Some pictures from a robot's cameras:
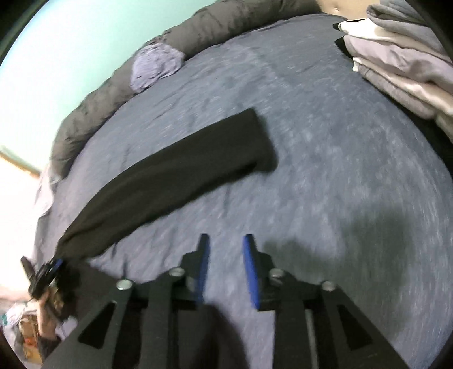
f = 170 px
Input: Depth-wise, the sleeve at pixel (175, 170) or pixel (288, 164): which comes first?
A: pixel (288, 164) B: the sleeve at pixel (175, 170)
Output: A
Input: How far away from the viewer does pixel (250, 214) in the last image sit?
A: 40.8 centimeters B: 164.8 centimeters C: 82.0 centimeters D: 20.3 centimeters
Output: D
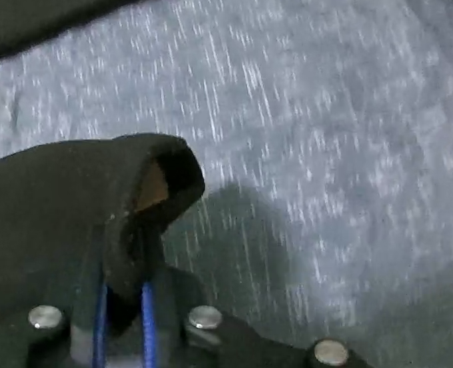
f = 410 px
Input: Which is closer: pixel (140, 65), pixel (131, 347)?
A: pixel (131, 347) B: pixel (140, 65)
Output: A
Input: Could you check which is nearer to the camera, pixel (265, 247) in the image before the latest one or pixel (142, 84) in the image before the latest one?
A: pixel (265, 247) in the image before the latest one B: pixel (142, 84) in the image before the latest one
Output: A
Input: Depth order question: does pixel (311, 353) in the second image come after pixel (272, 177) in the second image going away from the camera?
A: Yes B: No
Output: B
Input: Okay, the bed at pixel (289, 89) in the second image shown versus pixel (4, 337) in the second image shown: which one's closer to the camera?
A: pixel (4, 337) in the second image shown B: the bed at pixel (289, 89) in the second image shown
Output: A
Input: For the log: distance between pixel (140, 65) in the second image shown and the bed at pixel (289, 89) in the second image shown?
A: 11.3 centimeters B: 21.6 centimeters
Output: A
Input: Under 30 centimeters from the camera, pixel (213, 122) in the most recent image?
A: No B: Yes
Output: B
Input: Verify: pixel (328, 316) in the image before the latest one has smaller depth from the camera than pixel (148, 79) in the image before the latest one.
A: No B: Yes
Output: B
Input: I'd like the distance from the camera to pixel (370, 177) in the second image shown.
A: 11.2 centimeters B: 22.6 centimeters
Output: B
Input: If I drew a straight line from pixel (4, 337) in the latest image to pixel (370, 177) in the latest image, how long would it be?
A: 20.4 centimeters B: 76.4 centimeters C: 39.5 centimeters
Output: A
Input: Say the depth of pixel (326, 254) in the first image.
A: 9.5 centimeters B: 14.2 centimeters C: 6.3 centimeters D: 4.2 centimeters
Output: B
